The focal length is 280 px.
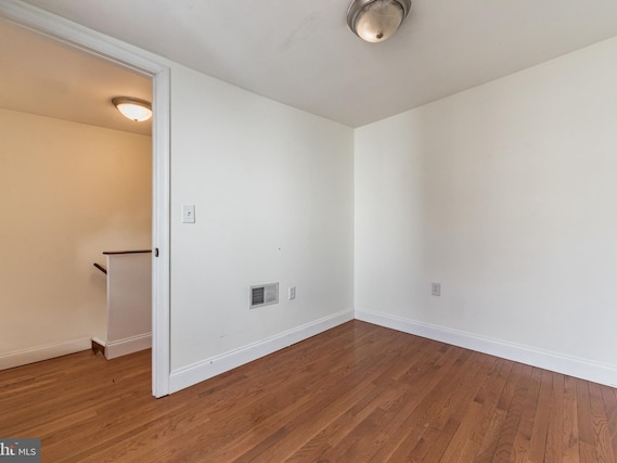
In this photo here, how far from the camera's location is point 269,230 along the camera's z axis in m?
2.47

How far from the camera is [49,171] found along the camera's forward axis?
257cm

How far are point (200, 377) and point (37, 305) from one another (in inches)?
70.4

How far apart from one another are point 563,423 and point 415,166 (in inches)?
83.5

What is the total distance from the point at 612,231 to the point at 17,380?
4.29m

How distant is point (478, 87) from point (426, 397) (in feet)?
7.99

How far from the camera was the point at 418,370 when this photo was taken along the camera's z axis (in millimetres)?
2058

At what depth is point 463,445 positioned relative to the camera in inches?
52.6

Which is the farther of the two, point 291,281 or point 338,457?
point 291,281

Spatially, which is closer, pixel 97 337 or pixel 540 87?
pixel 540 87

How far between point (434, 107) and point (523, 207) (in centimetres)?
119

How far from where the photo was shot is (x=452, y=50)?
1.82m

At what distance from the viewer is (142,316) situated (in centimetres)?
264

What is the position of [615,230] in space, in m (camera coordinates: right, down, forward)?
(1.98, -0.01, 1.75)

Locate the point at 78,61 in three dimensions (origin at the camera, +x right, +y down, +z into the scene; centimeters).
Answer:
(-148, -110, 181)

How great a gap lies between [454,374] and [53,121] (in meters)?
4.03

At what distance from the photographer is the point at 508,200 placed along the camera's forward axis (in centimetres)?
217

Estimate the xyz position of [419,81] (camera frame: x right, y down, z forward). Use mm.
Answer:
(898, -1210, 2214)

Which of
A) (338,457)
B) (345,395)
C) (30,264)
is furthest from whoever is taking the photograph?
(30,264)

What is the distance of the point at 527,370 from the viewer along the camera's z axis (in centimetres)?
200

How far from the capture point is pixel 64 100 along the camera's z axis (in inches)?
89.9

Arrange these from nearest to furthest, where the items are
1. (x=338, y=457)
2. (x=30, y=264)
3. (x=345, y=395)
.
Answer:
(x=338, y=457) → (x=345, y=395) → (x=30, y=264)
